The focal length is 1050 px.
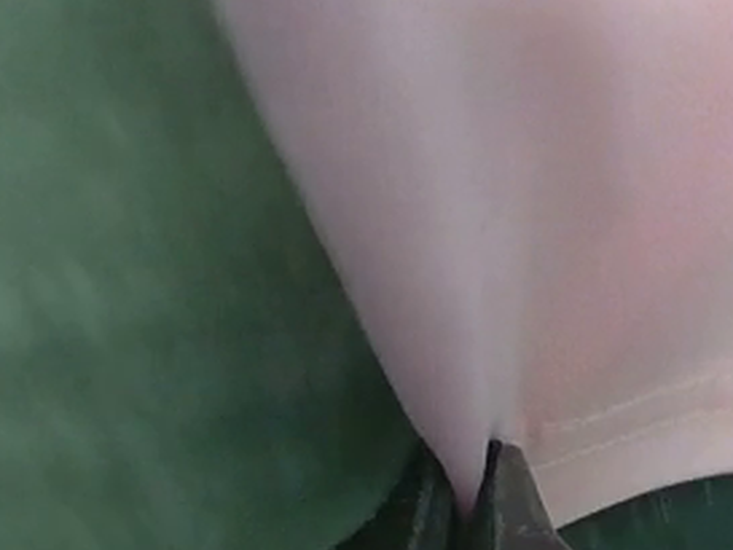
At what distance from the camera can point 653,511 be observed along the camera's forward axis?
0.594 ft

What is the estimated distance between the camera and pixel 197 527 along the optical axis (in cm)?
14.8

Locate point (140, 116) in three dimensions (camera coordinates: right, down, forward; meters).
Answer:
(-0.025, -0.018, 0.125)

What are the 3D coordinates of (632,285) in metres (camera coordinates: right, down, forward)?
(0.041, 0.002, 0.158)

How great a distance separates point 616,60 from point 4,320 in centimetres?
8.5

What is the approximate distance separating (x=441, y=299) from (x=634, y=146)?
3.6 cm

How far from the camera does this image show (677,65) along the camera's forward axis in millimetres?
147

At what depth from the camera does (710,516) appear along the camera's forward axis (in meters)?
0.187

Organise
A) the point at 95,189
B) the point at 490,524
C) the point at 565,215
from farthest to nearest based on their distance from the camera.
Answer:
the point at 565,215 > the point at 95,189 > the point at 490,524

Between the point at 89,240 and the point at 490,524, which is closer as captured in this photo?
the point at 490,524

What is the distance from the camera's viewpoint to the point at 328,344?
145 millimetres

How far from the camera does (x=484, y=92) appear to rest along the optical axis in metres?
0.139

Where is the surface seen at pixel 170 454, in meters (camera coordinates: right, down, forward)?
(-0.025, 0.024, 0.142)

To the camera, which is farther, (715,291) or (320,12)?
(715,291)

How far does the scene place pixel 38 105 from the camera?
12.1 centimetres

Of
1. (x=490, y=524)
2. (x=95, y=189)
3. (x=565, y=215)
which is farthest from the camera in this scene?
(x=565, y=215)

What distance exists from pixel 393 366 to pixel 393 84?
39 millimetres

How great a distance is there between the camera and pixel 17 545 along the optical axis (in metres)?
0.139

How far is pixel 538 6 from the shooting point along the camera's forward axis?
13.8 centimetres

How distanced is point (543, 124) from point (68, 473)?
0.077m

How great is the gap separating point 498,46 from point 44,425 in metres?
0.074

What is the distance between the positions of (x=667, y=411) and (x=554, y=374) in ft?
0.083
